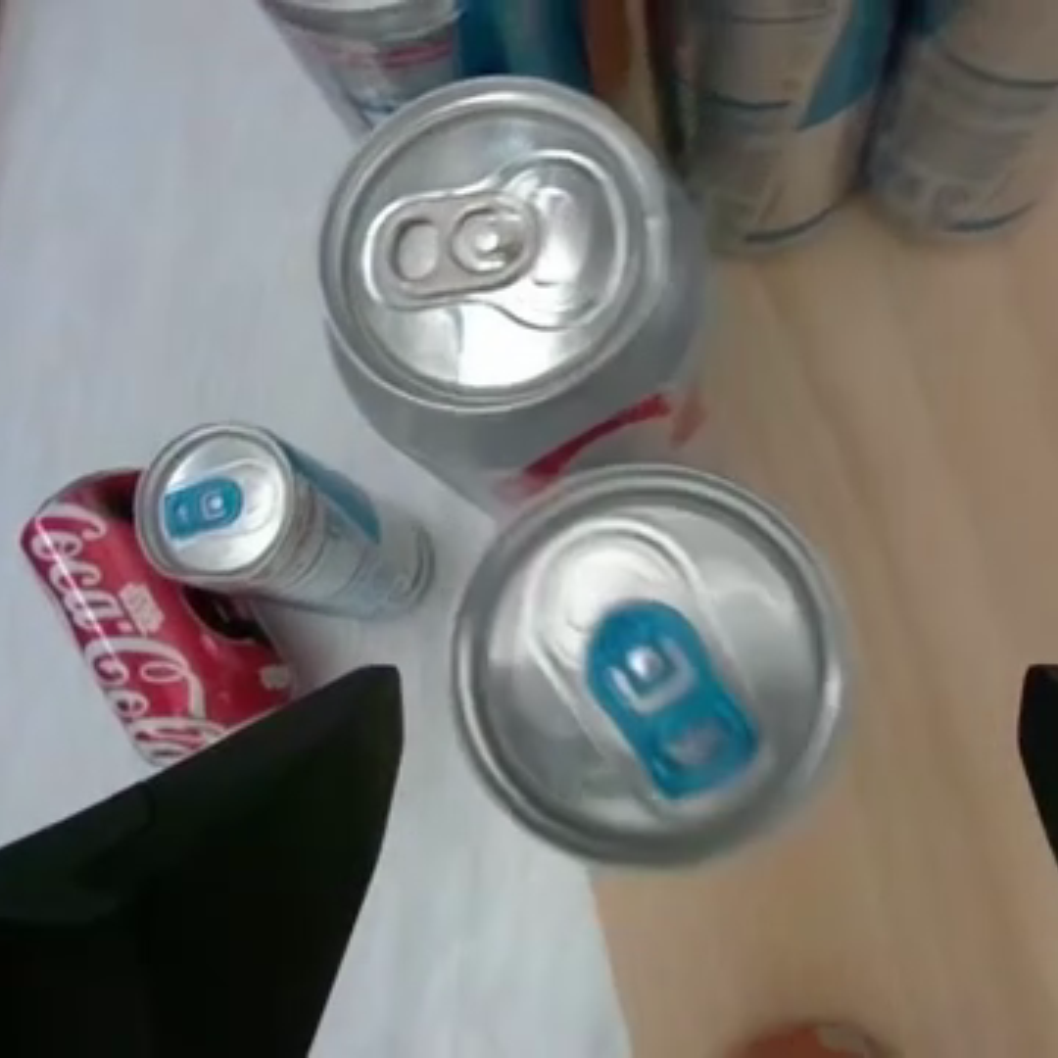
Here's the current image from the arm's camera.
<question>Could you tell me the width of the larger silver can at pixel (648,671)?
A. 10.6 cm
B. 2.4 cm
C. 5.1 cm</question>
<answer>C.</answer>
<question>Order the slim can at pixel (263,527) and the larger silver can at pixel (648,671) by distance to the camera: which is closest?
A. the slim can
B. the larger silver can</question>
<answer>B.</answer>
